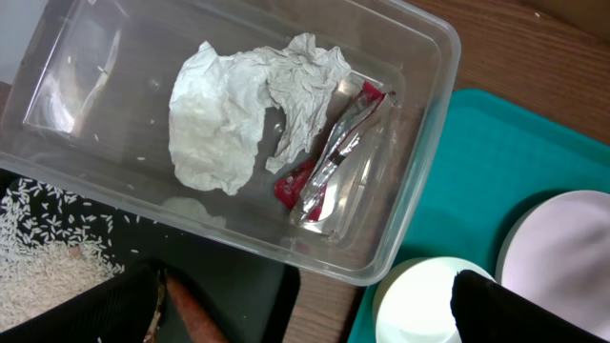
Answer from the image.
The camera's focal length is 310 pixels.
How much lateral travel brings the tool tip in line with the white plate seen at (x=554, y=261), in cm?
Lining my fingers up with the white plate seen at (x=554, y=261) takes a sideways move of 26.6 centimeters to the right.
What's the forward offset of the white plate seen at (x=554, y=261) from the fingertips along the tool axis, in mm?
The approach depth from the fingertips to the white plate seen at (x=554, y=261) is about 182 millimeters.
